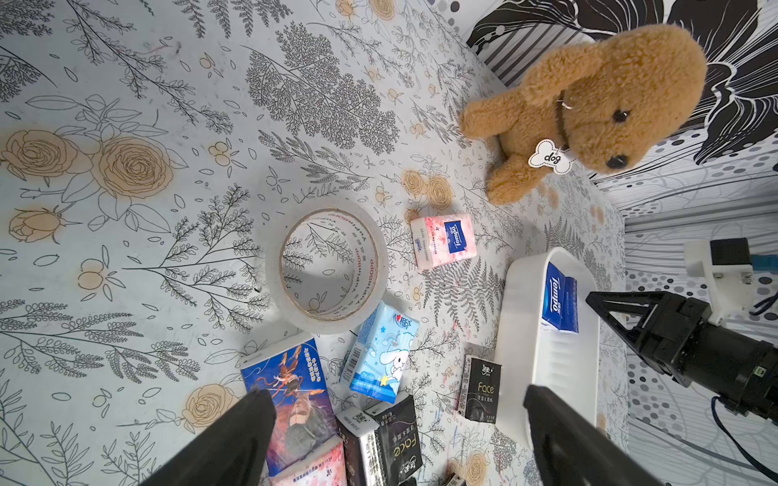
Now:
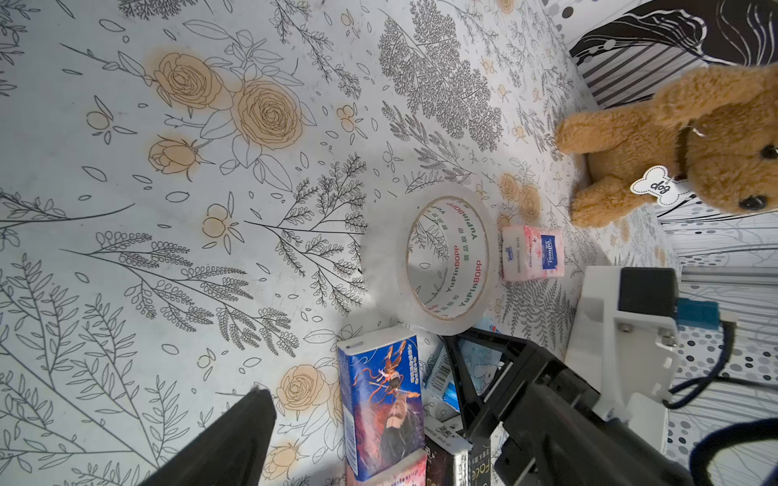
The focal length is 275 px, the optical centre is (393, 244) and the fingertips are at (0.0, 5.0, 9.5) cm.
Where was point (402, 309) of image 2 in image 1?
[295, 318]
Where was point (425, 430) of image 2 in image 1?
[342, 420]
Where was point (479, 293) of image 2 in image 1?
[371, 290]
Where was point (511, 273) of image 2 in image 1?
[422, 262]
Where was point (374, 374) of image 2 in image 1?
[270, 381]
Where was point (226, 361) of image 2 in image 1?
[123, 396]
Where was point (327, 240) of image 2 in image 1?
[216, 269]
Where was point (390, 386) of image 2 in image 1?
[289, 388]
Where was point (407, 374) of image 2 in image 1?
[306, 374]
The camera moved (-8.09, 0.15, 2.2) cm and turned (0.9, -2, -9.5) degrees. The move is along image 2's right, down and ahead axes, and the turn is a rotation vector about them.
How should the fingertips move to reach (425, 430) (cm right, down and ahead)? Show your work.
Same point in image 1: (342, 420)
Lens distortion: small
With the camera's turn undone = (342, 420) rotated by (-0.9, 2, 9.5) degrees = (323, 415)
Disparity in x = 323 - 425 = -102 px
Pixels from centre = 323 - 393 = -70 px
Depth = (focal length · move right - pixels from centre · move ahead) / disparity = (275 · (-8.09) - (-70) · 2.2) / (-102) = (-2224.75 - (-154)) / (-102) = -2070.75 / (-102) = 20.3 cm
Right of the camera ≈ 2.4 cm
Down from the camera ≈ 12.9 cm
From the fingertips = (right, down, depth) - fingertips = (2.4, 12.9, 20.3) - (0.0, 5.0, 9.5) = (2.4, 7.9, 10.8) cm
Between the fingers? no
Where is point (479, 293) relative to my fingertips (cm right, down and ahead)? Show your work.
Same point in image 1: (371, 290)
Lens distortion: small
With the camera's turn undone = (371, 290) rotated by (-0.9, 2, 9.5) degrees = (373, 291)
Disparity in x = 373 - 479 = -106 px
Pixels from centre = 373 - 393 = -20 px
Depth = (focal length · move right - pixels from centre · move ahead) / disparity = (275 · (-8.09) - (-20) · 2.2) / (-106) = (-2224.75 - (-44)) / (-106) = -2180.75 / (-106) = 20.6 cm
Right of the camera ≈ 6.4 cm
Down from the camera ≈ 3.5 cm
From the fingertips = (right, down, depth) - fingertips = (6.4, 3.5, 20.6) - (0.0, 5.0, 9.5) = (6.4, -1.5, 11.1) cm
Between the fingers? no
